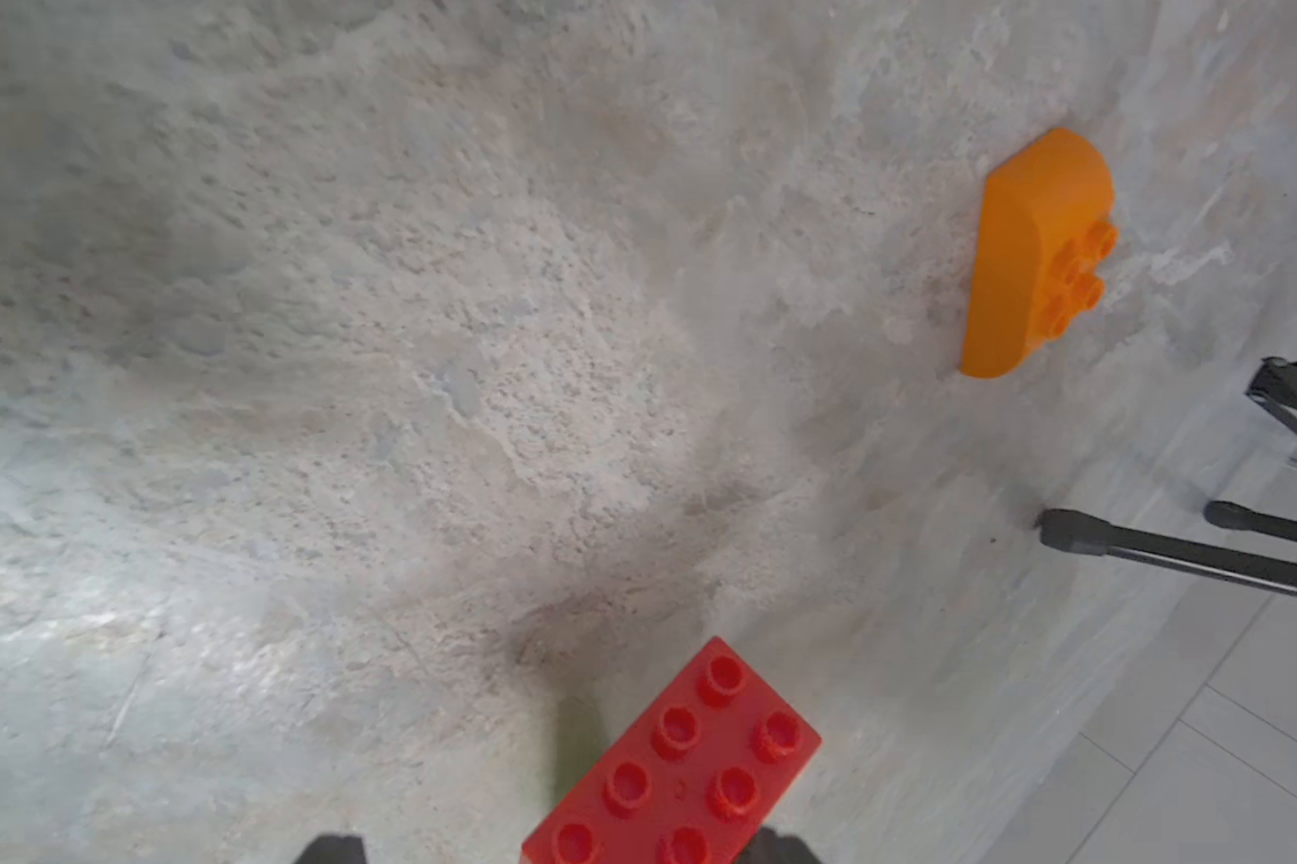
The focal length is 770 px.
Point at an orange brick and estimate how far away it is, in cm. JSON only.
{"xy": [1032, 257], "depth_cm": 20.1}
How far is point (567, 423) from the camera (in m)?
0.156
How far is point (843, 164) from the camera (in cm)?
16.7
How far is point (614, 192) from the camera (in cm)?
13.9
